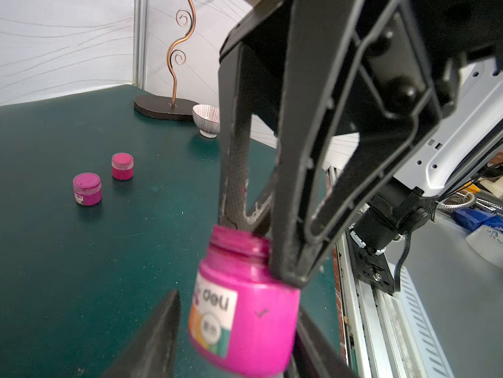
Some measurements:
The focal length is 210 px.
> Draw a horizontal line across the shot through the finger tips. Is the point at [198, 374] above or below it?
below
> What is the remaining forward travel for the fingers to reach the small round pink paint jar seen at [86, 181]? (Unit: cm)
about 20.4 cm
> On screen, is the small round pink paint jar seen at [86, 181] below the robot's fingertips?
no
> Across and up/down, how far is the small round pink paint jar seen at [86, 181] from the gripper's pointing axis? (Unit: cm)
left: 20.4 cm; down: 4.6 cm
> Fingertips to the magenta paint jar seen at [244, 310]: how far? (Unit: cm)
about 3.8 cm
